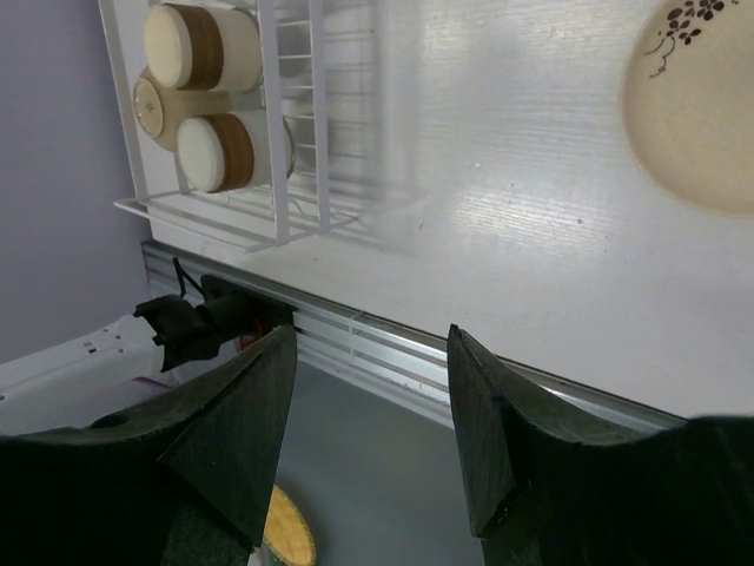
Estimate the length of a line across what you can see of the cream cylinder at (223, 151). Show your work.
Physical span ≈ 6.4 cm
Edges: (219, 115), (228, 189)
Apparent span = √((228 - 219)² + (189 - 115)²) = 75 px
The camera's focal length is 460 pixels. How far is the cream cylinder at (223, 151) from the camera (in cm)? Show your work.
Distance = focal length · physical span / apparent span = 460 · 6.4 / 75 = 39.3 cm
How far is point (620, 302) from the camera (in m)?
0.350
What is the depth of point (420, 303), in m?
0.473
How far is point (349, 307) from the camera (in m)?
0.543
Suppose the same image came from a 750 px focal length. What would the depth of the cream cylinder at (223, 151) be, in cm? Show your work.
Distance = focal length · physical span / apparent span = 750 · 6.4 / 75 = 64.0 cm
